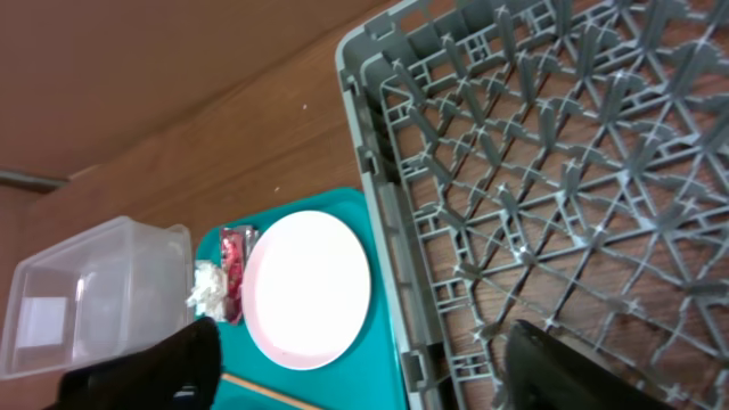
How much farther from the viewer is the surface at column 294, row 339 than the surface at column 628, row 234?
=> 137 millimeters
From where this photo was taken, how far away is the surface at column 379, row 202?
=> 345 millimeters
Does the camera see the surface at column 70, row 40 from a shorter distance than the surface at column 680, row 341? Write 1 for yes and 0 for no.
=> 0
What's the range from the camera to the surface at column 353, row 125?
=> 365 millimeters
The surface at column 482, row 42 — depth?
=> 411 millimeters
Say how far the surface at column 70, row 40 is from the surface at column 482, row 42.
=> 531 millimeters
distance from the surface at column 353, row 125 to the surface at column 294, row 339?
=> 266 millimeters
